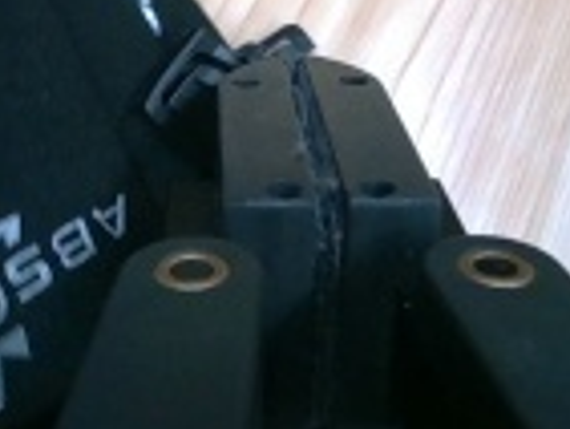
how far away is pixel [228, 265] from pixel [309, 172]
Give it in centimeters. About 1.5cm.
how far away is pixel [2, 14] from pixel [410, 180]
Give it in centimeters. About 5.0cm.
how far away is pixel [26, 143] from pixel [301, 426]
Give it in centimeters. About 4.2cm.
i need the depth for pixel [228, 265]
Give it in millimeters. About 76mm.
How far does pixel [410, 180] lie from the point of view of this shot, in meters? About 0.086m.
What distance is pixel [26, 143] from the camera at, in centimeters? About 9.5cm.
